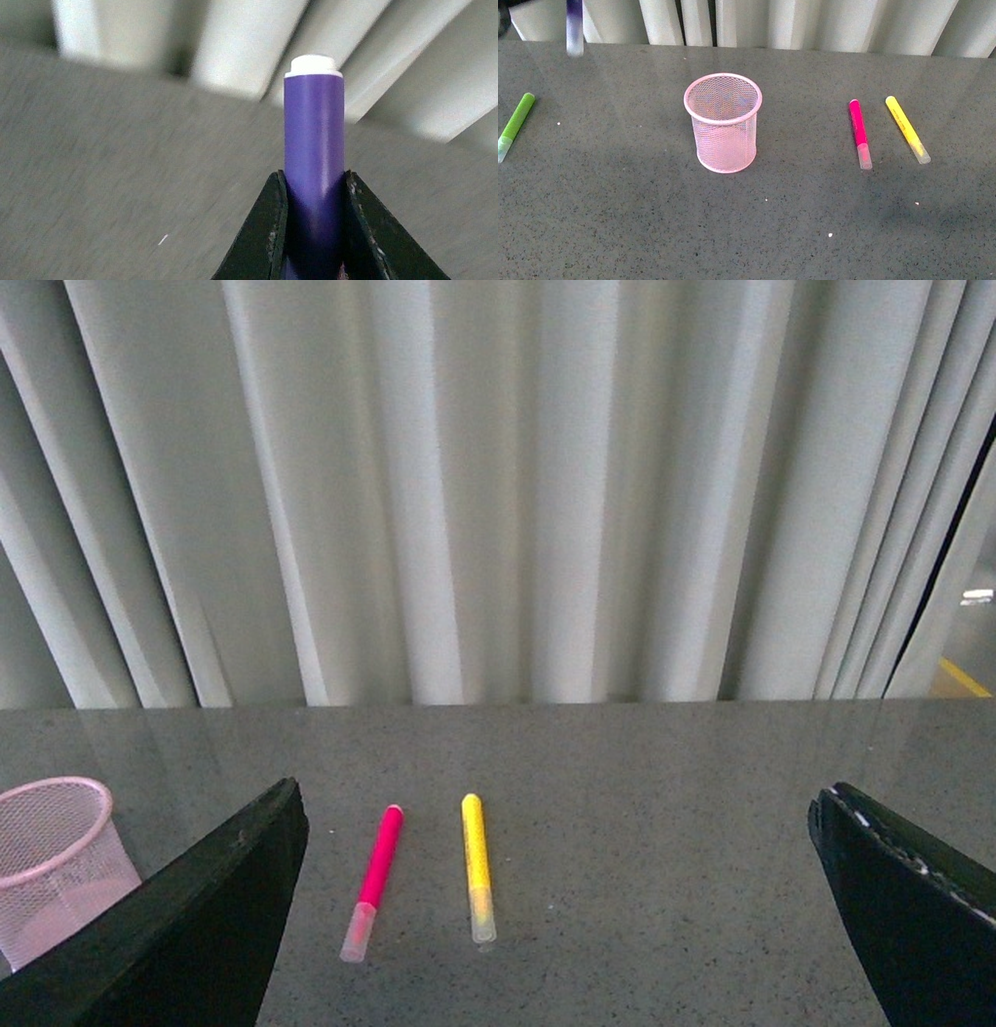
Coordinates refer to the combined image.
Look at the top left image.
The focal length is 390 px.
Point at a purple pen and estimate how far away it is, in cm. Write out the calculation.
Position in the image: (314, 141)
Opposite edges: (289, 194), (339, 195)
Size in the image = √((339 - 289)² + (195 - 194)²) = 50 px
Physical size ≈ 1.2 cm
Depth = focal length × physical size / size in the image = 390 × 1.2 / 50 = 9.4 cm
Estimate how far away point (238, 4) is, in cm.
30.3
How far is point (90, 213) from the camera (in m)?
0.273
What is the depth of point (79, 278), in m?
0.249
